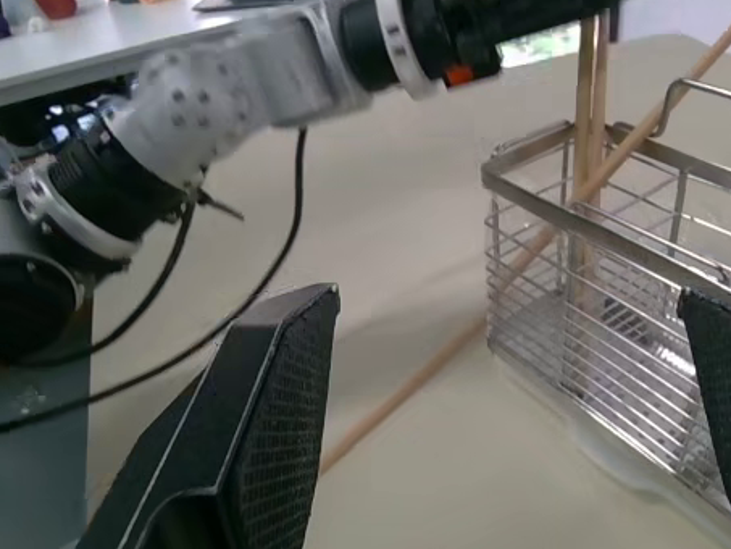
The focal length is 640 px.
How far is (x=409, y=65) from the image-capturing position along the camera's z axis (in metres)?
0.296

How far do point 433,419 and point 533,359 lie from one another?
74 mm

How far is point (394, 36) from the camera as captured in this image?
289 millimetres

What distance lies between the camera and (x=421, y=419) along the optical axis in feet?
1.218

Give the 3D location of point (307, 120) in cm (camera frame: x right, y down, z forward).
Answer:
(-2.9, -7.8, 32.2)

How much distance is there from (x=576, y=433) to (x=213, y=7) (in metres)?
1.152

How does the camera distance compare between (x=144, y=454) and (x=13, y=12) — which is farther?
(x=13, y=12)

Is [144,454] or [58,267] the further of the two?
[58,267]

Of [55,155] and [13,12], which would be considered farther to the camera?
[13,12]

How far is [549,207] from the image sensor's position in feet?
0.886

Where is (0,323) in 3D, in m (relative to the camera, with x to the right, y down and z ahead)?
(-0.172, 0.023, 0.312)

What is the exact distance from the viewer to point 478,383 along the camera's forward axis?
387 millimetres

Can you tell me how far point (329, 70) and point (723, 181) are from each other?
19.0cm

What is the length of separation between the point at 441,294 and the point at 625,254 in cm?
22.9

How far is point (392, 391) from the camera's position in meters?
0.391

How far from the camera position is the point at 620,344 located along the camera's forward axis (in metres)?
0.338

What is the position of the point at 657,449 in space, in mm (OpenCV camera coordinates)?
(151, 91, 318)

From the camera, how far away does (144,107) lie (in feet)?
1.022

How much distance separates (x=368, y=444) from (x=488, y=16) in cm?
23.4

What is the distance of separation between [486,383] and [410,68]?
0.635 ft

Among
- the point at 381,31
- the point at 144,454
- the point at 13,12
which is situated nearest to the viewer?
the point at 144,454

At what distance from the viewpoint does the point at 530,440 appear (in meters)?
0.346

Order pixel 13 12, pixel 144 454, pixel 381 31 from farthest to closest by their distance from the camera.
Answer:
pixel 13 12 → pixel 381 31 → pixel 144 454
